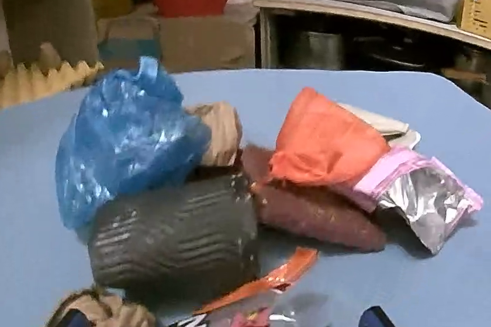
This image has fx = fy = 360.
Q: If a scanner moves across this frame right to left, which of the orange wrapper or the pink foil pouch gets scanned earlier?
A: the pink foil pouch
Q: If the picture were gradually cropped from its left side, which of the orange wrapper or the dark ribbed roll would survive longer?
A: the orange wrapper
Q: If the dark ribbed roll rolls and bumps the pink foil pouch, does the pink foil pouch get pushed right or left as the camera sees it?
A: right
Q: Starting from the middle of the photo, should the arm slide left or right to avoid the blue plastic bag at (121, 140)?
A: right
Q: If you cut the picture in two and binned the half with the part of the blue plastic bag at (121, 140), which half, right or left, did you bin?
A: left
